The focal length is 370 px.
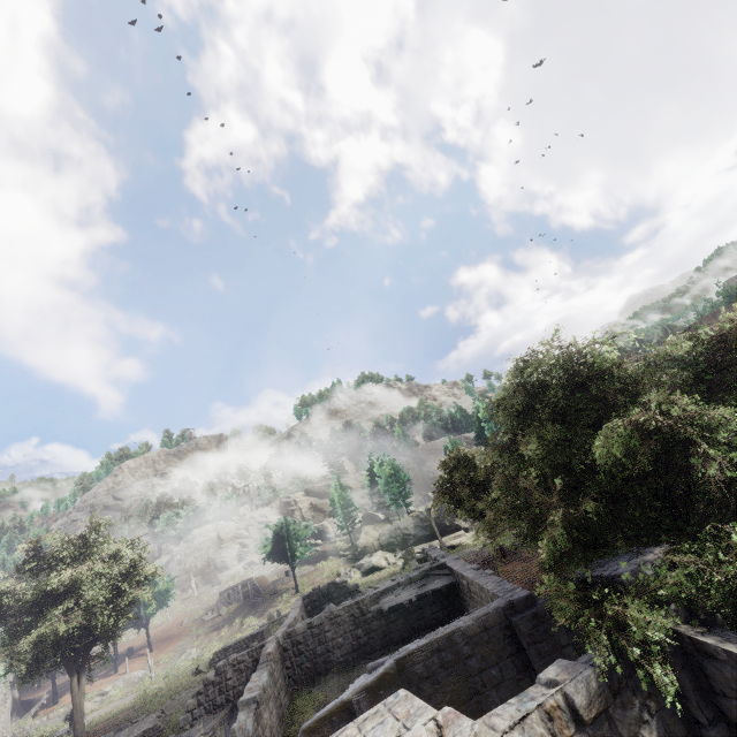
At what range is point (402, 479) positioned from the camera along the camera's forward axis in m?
56.4

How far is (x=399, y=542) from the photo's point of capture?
153ft

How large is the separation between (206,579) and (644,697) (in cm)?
8665

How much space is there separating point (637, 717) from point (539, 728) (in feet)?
5.33

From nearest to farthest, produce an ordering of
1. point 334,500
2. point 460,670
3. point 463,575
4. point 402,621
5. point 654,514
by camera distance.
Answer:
point 654,514 → point 460,670 → point 463,575 → point 402,621 → point 334,500

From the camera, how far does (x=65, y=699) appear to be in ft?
135

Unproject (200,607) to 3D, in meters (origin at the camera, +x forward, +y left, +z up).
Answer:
(56.94, 25.89, -36.92)

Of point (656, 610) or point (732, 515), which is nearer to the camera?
point (656, 610)

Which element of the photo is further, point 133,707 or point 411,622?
point 133,707

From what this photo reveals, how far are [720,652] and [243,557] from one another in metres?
83.3

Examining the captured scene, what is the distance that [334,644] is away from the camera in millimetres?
18359

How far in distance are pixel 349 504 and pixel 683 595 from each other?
182 feet

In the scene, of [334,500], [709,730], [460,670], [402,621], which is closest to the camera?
[709,730]

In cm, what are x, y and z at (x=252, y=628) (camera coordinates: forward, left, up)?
(3747, 1177, -2640)

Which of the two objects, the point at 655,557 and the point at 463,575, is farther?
the point at 463,575

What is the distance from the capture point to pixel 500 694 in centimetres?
1011

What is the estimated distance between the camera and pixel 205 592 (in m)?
68.1

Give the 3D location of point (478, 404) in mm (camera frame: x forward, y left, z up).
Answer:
(56719, -16927, -5583)

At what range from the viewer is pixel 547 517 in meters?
7.79

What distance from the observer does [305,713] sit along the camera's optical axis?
1507 cm

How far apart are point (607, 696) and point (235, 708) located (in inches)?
739

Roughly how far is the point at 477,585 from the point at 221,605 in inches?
1947

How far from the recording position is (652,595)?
5.98 meters
